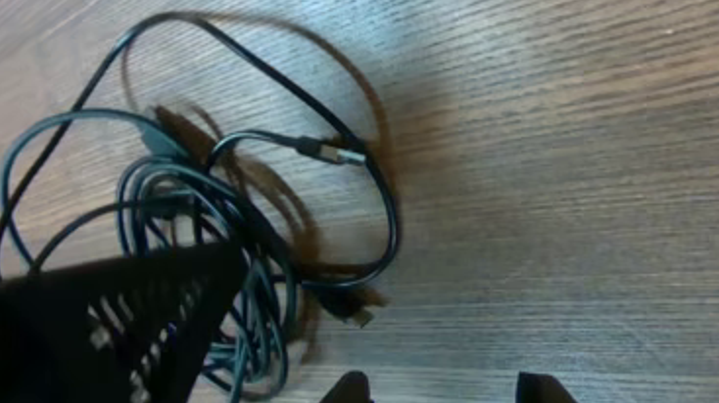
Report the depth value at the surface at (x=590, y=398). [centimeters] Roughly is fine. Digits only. 21
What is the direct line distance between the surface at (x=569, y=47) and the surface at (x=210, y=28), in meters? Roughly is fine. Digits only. 0.16
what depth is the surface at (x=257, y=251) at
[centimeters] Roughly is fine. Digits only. 27
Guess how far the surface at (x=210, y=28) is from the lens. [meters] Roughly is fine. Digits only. 0.28
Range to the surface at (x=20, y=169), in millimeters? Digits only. 399
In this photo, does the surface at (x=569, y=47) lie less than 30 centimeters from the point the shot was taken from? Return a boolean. true
